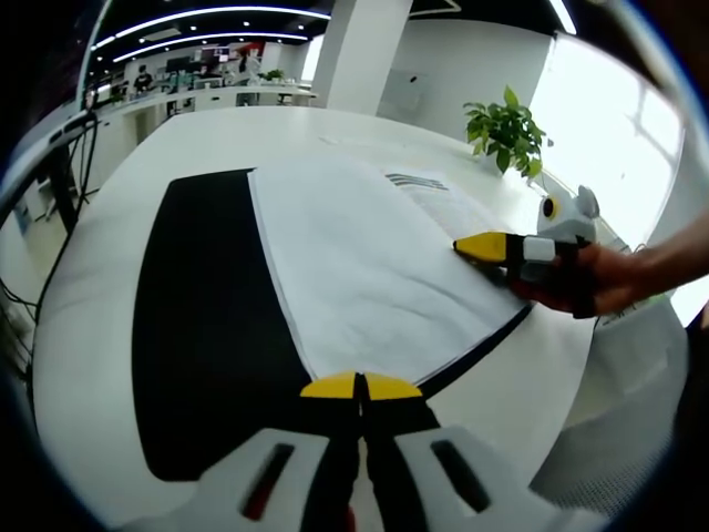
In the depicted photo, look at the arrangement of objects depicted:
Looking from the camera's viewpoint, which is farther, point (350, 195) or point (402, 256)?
point (350, 195)

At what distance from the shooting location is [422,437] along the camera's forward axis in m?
0.052

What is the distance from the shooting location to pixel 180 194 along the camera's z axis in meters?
0.206

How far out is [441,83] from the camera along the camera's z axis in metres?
2.190

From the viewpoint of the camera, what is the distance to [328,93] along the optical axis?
7.128 ft

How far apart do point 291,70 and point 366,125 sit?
6.602 metres

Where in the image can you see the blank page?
(355, 267)

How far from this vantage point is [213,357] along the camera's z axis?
0.108m

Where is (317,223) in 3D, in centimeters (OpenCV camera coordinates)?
(-3.7, -4.0, 21.6)

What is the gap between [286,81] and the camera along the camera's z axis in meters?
3.962

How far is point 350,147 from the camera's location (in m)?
0.440

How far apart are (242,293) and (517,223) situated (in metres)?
0.500

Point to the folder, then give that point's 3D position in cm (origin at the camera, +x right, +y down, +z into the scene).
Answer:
[199,334], at (-9.6, 4.1, 11.5)

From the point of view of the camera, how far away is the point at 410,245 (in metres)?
0.219

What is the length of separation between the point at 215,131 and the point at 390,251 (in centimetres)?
50.7

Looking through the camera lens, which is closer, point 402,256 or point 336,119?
point 402,256

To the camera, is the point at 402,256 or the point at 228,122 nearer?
the point at 402,256

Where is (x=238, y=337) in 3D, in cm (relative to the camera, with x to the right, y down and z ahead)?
(-7.0, 4.2, 12.2)

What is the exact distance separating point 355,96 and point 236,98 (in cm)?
145.7
